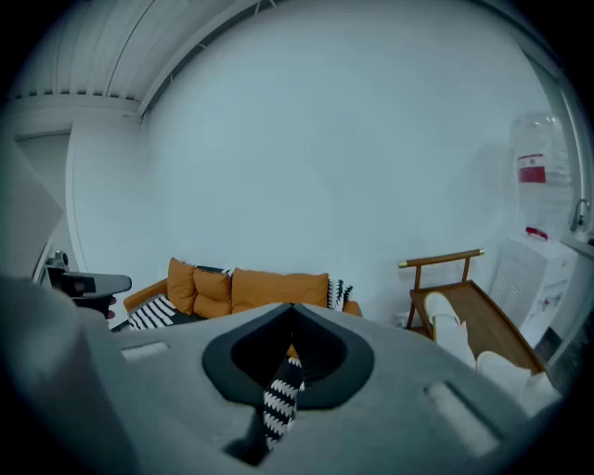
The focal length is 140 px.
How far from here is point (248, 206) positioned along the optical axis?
2.312ft

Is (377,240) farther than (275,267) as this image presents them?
No

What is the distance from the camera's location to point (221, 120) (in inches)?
25.10

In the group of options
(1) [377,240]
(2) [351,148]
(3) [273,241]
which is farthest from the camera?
(3) [273,241]

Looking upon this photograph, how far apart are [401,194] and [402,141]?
21.0 centimetres

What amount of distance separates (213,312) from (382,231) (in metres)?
1.003

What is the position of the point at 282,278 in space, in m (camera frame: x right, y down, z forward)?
(-0.054, 0.188, 0.589)

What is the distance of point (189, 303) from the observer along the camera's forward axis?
0.812 metres

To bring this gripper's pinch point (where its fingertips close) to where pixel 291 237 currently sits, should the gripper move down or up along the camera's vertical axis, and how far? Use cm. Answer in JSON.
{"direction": "up", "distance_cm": 4.4}

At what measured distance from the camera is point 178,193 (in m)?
0.903

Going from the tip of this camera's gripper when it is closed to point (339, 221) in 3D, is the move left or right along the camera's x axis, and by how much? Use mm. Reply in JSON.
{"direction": "right", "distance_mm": 192}

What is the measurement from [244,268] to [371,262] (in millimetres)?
691

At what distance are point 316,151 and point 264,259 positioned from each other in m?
0.583

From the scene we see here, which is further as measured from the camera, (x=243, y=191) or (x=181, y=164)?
(x=181, y=164)

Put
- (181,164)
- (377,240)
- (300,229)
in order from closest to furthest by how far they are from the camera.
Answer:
(377,240) < (300,229) < (181,164)

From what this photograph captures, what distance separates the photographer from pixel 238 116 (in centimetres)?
59.9

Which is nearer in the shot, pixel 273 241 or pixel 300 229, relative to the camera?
pixel 300 229

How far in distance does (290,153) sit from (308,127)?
137 millimetres

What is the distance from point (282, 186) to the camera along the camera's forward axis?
618mm

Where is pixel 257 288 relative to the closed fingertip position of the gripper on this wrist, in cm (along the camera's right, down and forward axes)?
(-16.4, 18.9, 50.3)

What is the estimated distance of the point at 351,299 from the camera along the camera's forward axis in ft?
2.083

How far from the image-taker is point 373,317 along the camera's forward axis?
2.022ft

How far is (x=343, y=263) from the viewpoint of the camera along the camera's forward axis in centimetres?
61.0

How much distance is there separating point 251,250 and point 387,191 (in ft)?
2.332

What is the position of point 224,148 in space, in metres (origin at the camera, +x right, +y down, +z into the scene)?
(-0.401, -0.488, 0.674)

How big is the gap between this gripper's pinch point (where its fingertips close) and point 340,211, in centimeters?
51.9

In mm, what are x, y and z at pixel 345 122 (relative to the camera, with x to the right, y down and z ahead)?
(204, -452, 460)
